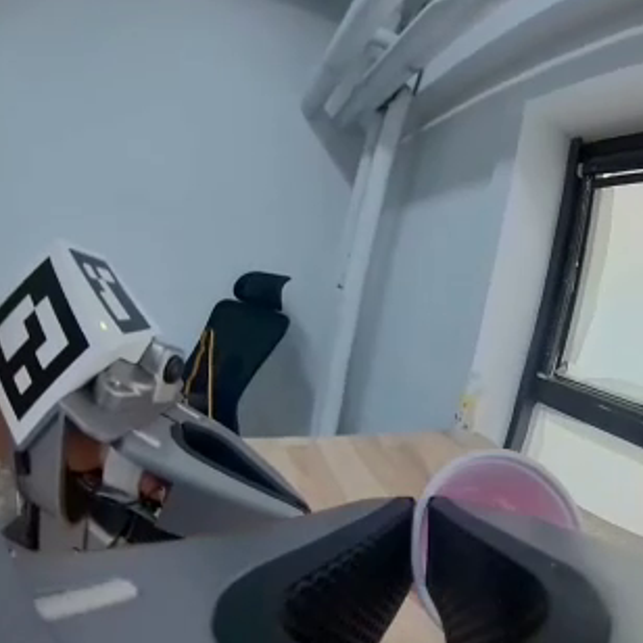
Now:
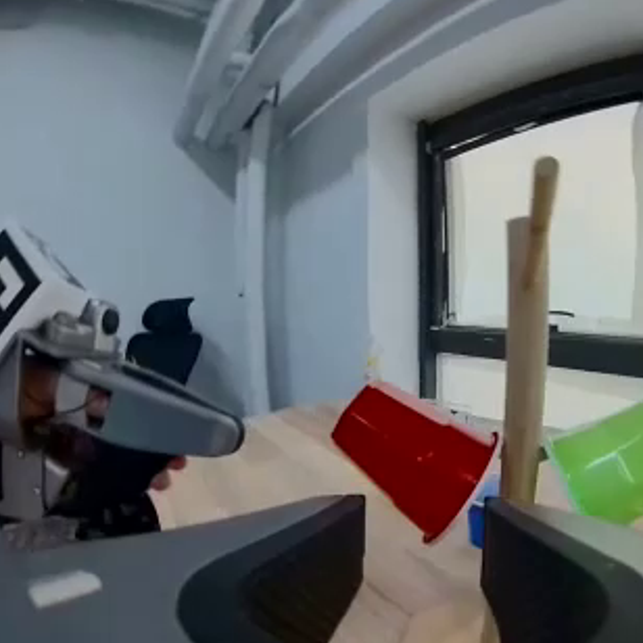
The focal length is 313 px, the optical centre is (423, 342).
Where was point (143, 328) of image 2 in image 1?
[232, 296]
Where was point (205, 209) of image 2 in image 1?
[320, 190]
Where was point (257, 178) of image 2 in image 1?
[382, 167]
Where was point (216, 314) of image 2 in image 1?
[309, 299]
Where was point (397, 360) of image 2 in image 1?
[495, 406]
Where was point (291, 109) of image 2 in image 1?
[432, 99]
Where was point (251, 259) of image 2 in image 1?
[358, 252]
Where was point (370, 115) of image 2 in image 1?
[524, 121]
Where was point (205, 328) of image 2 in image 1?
[295, 311]
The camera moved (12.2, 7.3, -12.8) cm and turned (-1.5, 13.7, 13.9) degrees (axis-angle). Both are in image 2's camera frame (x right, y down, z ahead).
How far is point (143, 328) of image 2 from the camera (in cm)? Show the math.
In image 1: (232, 296)
Lens distortion: too large to triangulate
Depth: about 131.7 cm
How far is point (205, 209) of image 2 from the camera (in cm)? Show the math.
In image 1: (320, 190)
Lens distortion: too large to triangulate
Depth: about 148.5 cm
